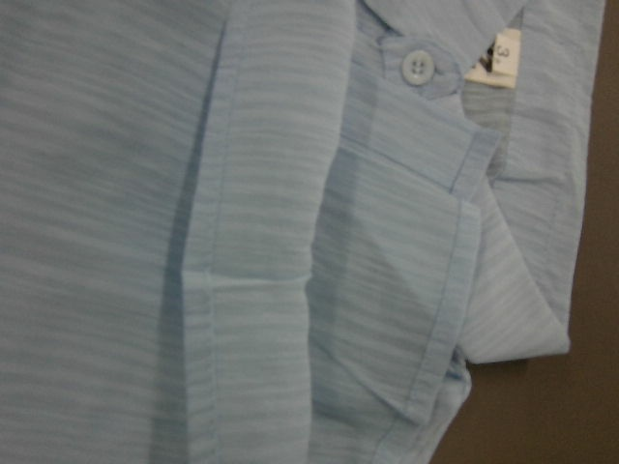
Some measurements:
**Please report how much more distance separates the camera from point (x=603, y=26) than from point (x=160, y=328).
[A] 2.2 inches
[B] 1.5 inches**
A

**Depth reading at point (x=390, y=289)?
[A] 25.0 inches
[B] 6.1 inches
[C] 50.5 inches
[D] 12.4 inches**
B

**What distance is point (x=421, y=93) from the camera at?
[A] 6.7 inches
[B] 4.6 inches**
A

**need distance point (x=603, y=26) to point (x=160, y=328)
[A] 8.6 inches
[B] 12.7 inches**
A

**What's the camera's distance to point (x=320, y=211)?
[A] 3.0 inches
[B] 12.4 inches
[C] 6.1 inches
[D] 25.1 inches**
C

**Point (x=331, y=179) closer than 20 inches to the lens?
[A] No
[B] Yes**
B

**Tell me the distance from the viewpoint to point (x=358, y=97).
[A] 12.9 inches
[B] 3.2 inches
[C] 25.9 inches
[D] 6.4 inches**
D

